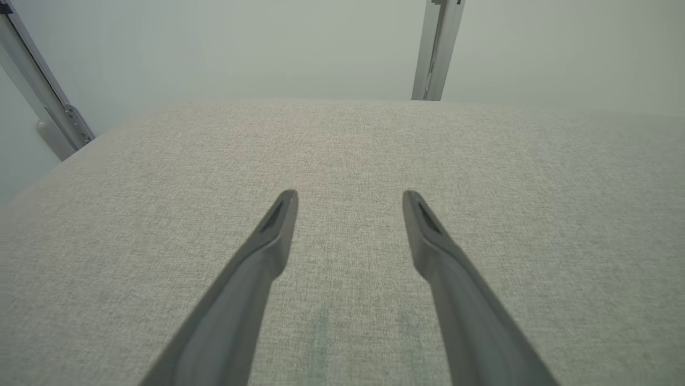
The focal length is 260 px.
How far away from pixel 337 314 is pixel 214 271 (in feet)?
0.286

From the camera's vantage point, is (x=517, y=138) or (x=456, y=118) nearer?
(x=517, y=138)

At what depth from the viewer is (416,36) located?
1.947 ft

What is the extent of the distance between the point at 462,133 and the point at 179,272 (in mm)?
302

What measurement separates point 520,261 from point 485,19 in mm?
606

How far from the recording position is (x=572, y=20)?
551 millimetres

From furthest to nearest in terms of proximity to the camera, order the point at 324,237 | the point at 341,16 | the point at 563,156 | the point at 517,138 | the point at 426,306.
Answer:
the point at 341,16 → the point at 517,138 → the point at 563,156 → the point at 324,237 → the point at 426,306

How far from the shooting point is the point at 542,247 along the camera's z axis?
18.1 cm

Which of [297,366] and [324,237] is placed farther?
[324,237]

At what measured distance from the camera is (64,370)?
0.425ft

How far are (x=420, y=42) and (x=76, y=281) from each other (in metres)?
0.689

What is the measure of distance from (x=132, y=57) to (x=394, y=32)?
0.656 meters

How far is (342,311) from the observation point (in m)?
0.154

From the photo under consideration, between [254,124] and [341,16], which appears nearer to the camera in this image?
[254,124]

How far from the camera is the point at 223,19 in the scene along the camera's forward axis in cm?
58.1

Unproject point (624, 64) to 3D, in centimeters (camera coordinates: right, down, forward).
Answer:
(68.9, -29.1, 59.8)

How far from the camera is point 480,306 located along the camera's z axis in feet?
0.199

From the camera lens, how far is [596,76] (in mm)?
622

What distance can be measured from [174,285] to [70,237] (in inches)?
4.40

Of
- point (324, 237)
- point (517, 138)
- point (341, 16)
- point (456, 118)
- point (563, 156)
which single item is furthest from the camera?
point (341, 16)

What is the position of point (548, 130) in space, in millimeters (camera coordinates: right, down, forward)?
(249, -65, 310)

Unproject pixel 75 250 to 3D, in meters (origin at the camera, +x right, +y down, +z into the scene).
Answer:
(-0.201, 0.050, 0.185)

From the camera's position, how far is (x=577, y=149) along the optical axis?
0.892 feet
